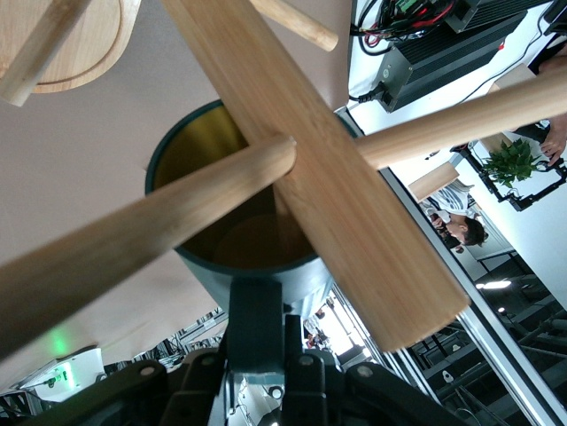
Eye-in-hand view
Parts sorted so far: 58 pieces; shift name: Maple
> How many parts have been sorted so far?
So far, 58 pieces have been sorted.
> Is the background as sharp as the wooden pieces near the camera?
No, the background looks softer and less detailed than the nearby wood.
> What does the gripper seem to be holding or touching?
A dark green cup-like container
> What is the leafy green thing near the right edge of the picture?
It is a small plant.
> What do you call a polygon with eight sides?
An octagon
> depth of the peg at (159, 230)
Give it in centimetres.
5.9 cm.
